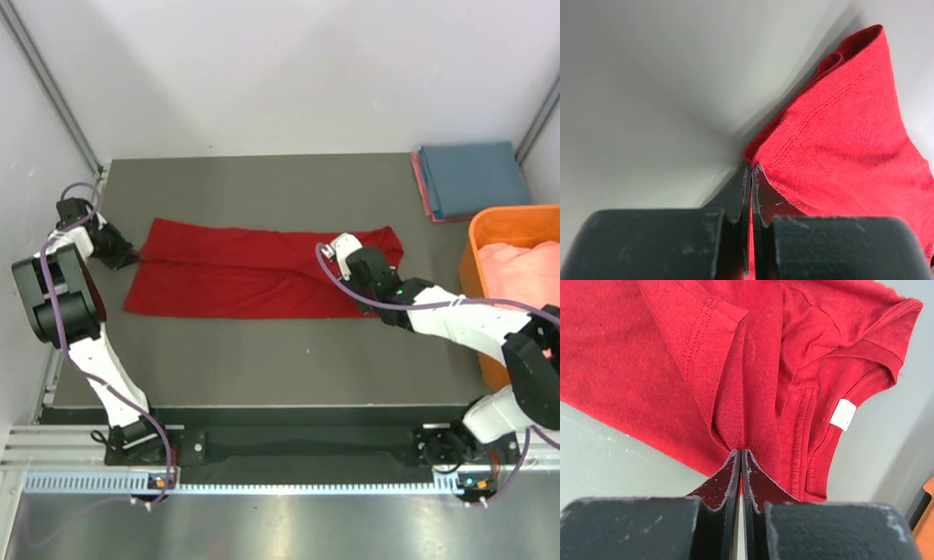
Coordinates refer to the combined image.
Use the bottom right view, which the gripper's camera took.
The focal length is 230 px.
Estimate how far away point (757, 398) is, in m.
0.177
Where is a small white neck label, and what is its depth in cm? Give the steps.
Location: (843, 414)
Edges: (837, 426), (849, 401)
Apparent span = √((849 − 837)² + (426 − 401)²) = 28 px
True span ≈ 2.7 cm
Distance from the camera = focal length × true span ÷ apparent span = 230 × 2.7 ÷ 28 = 22.2 cm
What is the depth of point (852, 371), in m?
0.217
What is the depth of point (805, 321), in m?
0.195
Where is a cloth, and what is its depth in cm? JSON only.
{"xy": [736, 350], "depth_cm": 16.6}
